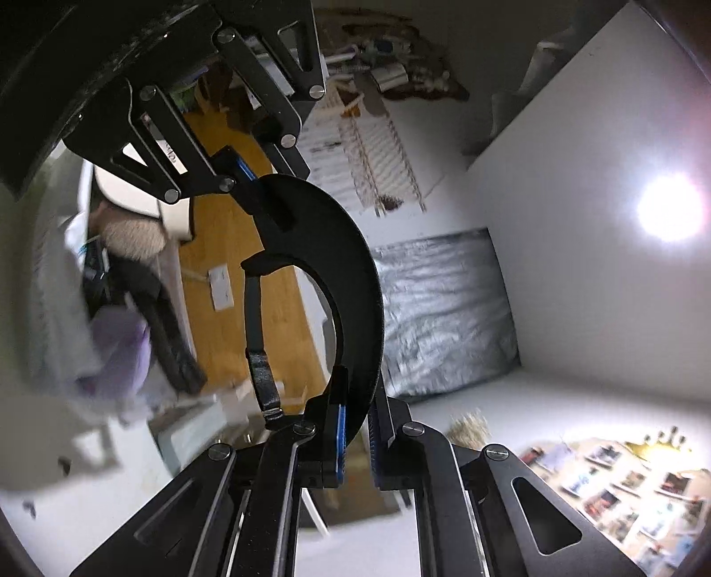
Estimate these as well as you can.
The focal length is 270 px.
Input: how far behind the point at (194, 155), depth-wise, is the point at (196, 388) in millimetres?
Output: 217 mm
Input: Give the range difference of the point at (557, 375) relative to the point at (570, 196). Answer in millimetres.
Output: 268 mm
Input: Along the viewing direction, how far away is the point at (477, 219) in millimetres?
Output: 1164 mm
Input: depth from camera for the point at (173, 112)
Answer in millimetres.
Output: 80 mm
